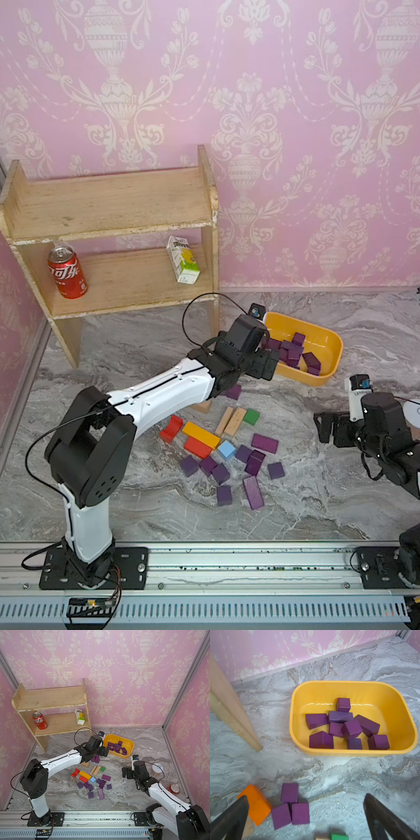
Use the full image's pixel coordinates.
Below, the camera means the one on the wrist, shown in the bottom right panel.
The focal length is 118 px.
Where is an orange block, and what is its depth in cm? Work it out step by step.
Pixel: (256, 804)
Endpoints: (244, 789), (266, 819)
Size in pixels = sqrt((266 - 244)^2 + (819 - 789)^2) = 37 px
True size ≈ 6.1 cm
Depth = focal length * true size / size in pixels = 118 * 6.1 / 37 = 19.5 cm
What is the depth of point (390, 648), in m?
0.444
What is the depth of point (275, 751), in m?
0.273
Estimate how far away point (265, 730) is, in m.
0.296
